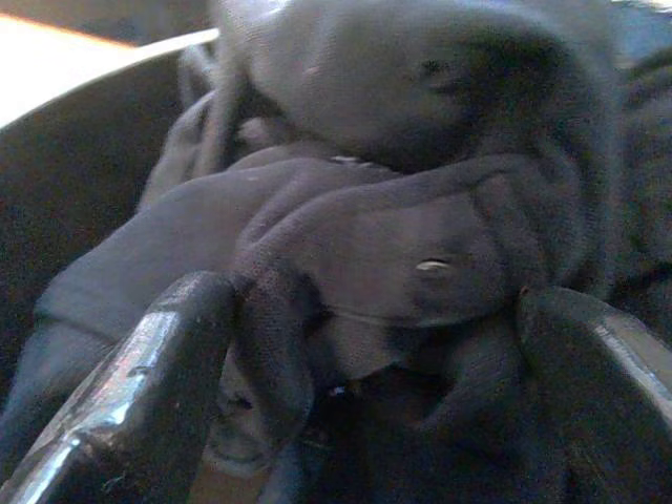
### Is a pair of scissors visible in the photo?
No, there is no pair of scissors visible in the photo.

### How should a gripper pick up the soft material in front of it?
It should pinch a raised fold firmly and lift slowly, so that the material does not slip or snag on its surroundings.

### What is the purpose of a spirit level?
A spirit level is used to check whether a surface is perfectly horizontal or vertical.

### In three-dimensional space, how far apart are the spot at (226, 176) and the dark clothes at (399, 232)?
Around 0.06 m.

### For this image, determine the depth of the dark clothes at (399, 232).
Around 0.10 m.

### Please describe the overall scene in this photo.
The photo shows a close view of rumpled fabric in dark and grey tones, lying in folds and apparently inside a dark, curved-rimmed container. Two dark gripper fingers extend into view from the lower left and lower right. A bright area appears in the upper left corner, and the image is somewhat blurry.

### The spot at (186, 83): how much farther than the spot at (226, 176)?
Around 0.05 m.

